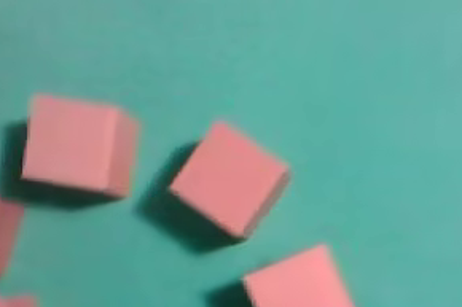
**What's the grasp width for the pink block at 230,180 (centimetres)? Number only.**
3.3

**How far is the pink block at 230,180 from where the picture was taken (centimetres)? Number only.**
27.1

